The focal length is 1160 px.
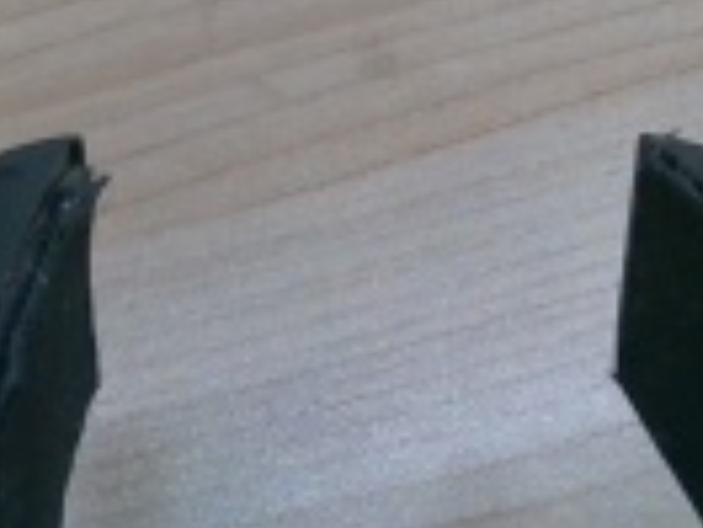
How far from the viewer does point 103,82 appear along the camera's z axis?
0.501 feet

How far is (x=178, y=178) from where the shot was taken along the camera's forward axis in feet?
0.484

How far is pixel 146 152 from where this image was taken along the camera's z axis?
0.149m

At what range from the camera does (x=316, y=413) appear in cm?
13.6

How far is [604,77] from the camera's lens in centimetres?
16.1

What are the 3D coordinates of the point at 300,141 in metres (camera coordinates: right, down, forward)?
(-0.007, -0.016, 0.152)

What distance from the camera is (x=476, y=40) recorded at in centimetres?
16.2

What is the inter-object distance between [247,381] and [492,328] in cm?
3.0

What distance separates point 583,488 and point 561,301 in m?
0.023

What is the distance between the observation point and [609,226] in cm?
15.1

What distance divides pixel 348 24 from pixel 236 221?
0.035 m

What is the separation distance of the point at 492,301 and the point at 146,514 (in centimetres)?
4.9

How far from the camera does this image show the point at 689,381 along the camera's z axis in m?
0.095

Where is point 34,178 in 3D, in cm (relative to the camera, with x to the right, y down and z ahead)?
(-2.5, -0.7, 8.9)

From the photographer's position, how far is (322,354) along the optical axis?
0.139m

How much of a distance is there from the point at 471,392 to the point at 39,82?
0.227ft

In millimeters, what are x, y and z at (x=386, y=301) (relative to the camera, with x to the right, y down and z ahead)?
(4, 4, 143)

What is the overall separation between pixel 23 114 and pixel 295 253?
4.1 centimetres
